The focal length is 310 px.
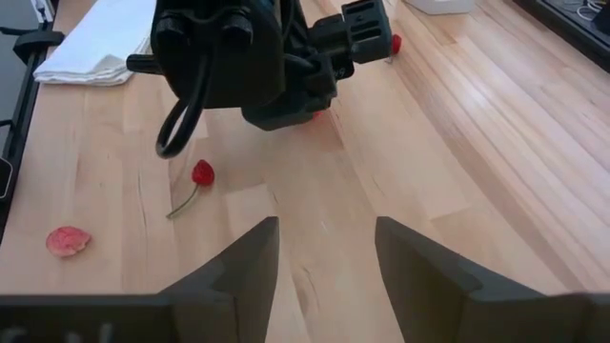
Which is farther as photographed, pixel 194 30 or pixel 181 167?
pixel 181 167

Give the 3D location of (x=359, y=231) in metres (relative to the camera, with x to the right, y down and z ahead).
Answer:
(0.053, 0.054, 0.287)

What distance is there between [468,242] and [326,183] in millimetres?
142

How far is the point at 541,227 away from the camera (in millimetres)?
289

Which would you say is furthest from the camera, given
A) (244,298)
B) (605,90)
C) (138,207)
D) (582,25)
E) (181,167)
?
(582,25)

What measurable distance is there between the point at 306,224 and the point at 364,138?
4.84 inches

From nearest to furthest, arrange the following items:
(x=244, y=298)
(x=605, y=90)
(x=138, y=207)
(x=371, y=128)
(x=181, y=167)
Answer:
(x=244, y=298) → (x=138, y=207) → (x=181, y=167) → (x=371, y=128) → (x=605, y=90)

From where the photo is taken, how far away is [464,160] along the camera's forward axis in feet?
1.09

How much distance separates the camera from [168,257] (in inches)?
10.76

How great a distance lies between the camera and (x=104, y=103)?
0.38 metres

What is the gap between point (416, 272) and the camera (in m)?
0.08

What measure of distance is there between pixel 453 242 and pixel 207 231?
8.91 inches

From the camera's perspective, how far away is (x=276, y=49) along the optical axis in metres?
0.15

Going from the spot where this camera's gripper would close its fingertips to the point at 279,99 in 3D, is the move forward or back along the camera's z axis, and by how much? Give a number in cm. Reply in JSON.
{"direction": "forward", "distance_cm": 12.2}

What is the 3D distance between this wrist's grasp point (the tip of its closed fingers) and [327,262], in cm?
17.3

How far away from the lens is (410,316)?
81 mm

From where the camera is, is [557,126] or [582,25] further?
[582,25]

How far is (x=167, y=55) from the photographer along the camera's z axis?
0.464 ft

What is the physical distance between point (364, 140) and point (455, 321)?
295mm

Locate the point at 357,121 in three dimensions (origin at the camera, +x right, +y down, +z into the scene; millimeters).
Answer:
(64, -60, 363)

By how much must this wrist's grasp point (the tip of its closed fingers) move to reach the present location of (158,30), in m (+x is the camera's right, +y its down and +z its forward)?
(-0.072, -0.080, 0.022)

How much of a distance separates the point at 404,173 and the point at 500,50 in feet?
0.92

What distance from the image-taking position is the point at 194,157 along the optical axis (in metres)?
0.33

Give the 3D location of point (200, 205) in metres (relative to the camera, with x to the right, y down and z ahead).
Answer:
(-0.100, 0.032, 0.301)

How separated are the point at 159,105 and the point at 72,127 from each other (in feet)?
0.33

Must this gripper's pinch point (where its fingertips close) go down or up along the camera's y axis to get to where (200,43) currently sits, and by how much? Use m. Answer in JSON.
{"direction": "up", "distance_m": 0.077}
